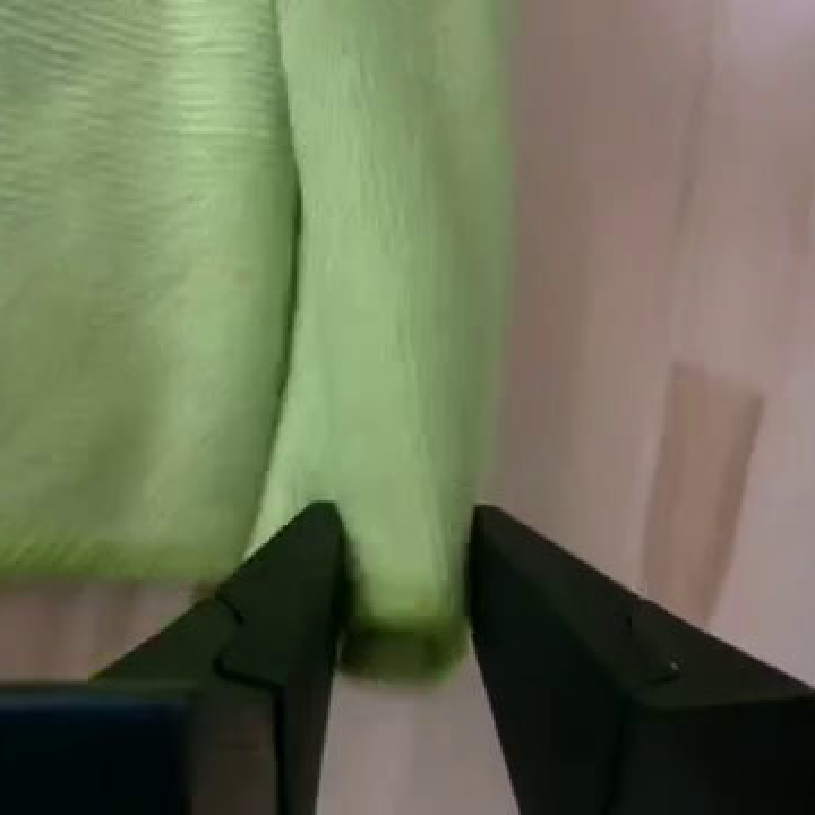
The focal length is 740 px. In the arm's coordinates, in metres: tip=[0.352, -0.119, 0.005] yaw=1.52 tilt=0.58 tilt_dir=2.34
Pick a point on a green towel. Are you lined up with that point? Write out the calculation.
Green towel: pixel (78, 304)
Spot straight below the gripper: (415, 542)
Gap right in the picture ≈ -0.048 m
Gap up in the picture ≈ 0.035 m
Picture right, in the arm's axes = (cos(yaw), sin(yaw)) = (cos(1.52), sin(1.52)) = (0.051, 0.999)
Picture up, in the arm's axes = (-sin(yaw), cos(yaw)) = (-0.999, 0.051)
Move = gap right * picture right + gap up * picture up = -0.048 * (0.051, 0.999) + 0.035 * (-0.999, 0.051) = (-0.037, -0.046) m
Target = tip + move = (0.352, -0.119) + (-0.037, -0.046) = (0.315, -0.165) m
Length of the move = sqrt((-0.037)^2 + (-0.046)^2) = 0.059 m
Lined up (within 0.02 m)? 0.059 >= 0.02, so no
